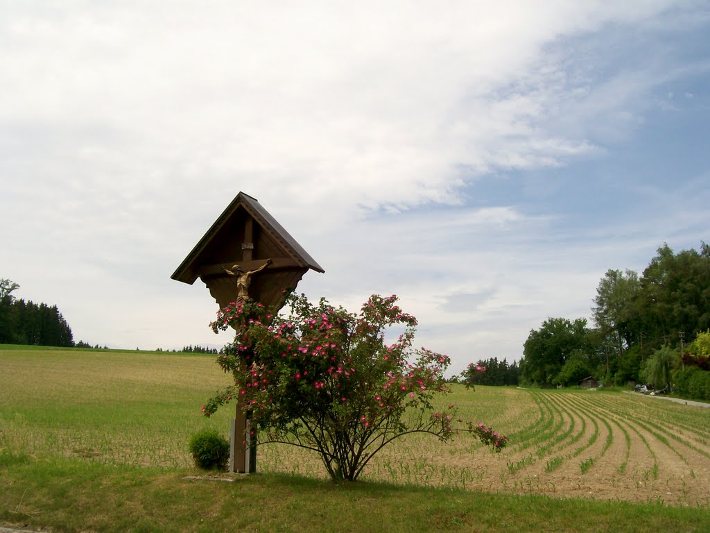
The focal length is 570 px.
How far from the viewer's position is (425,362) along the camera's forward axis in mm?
8734

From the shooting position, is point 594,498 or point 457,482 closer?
point 594,498

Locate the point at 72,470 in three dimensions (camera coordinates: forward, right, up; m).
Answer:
(9.38, -4.69, -3.37)

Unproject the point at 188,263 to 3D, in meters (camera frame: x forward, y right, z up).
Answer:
(10.55, -3.10, 0.06)

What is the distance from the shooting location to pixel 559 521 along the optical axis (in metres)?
6.68

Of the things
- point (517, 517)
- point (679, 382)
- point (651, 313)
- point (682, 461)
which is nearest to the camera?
point (517, 517)

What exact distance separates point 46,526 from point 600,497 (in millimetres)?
8540

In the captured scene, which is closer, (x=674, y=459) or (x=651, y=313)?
(x=674, y=459)

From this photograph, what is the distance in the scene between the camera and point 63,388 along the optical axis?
118ft

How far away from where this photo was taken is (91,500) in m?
7.92

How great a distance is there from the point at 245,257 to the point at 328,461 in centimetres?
380

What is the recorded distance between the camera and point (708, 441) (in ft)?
65.3

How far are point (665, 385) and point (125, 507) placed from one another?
71602mm

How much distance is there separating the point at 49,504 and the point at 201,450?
2523mm

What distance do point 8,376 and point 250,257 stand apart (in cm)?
4022

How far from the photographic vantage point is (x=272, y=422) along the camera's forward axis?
872 centimetres

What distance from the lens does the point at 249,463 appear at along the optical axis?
9.59 meters

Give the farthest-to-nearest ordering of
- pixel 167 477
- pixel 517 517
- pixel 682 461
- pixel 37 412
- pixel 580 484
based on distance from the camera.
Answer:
pixel 37 412 > pixel 682 461 > pixel 580 484 > pixel 167 477 > pixel 517 517

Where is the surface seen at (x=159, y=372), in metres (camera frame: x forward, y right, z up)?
(54.72, -18.94, -10.23)

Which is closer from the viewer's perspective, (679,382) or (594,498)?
(594,498)

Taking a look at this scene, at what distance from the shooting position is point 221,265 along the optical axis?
1042 cm

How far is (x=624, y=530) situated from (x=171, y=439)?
14557 millimetres

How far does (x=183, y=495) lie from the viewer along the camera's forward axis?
8062 mm
